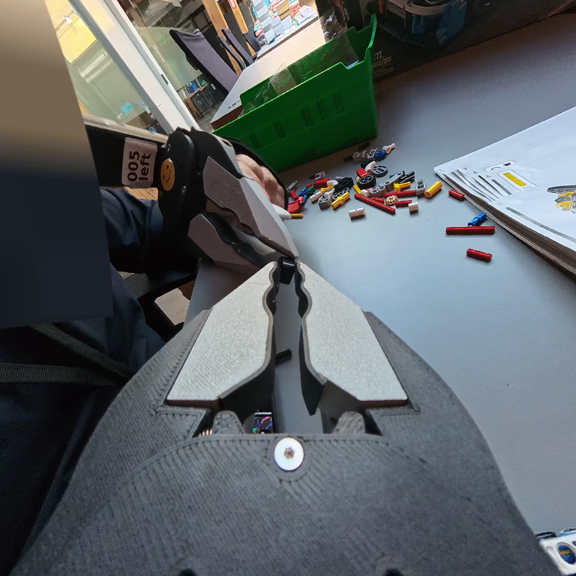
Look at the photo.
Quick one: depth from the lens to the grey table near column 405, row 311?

177 mm

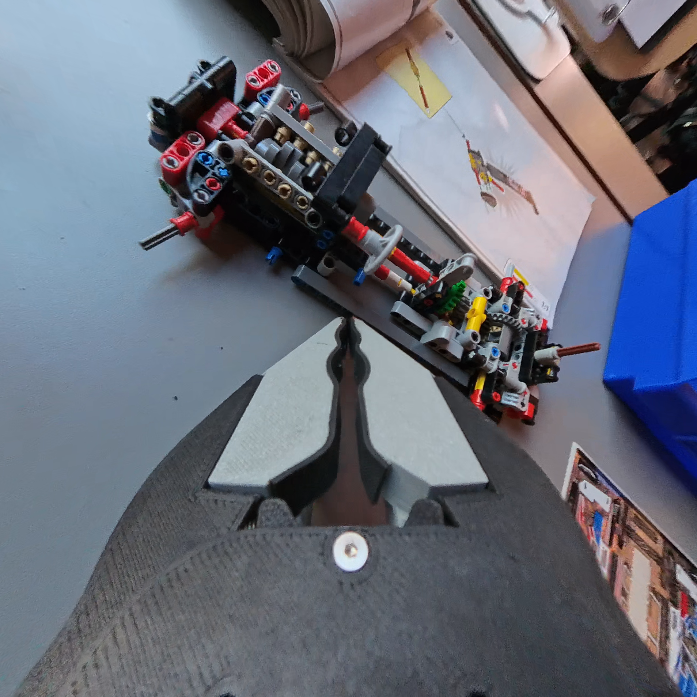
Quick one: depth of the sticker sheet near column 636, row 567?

216 mm

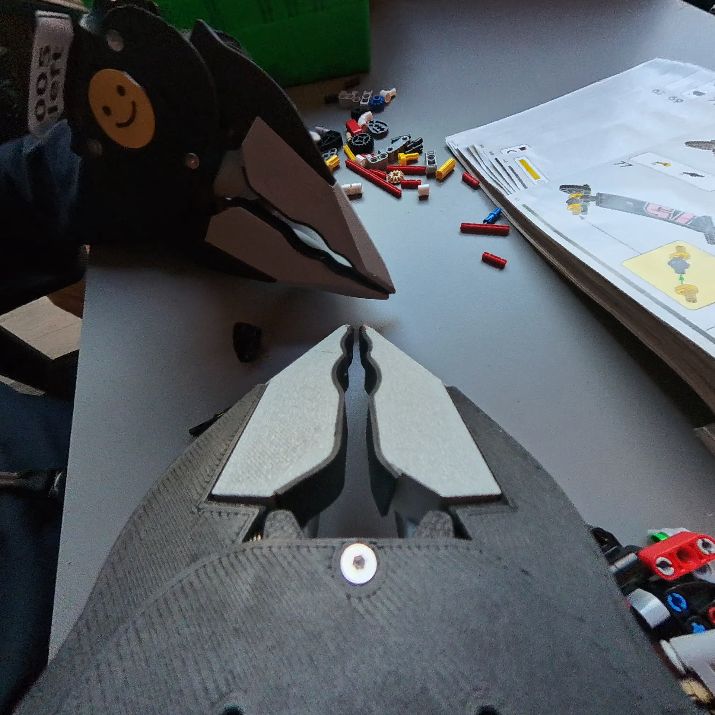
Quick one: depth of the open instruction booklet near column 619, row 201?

180 mm

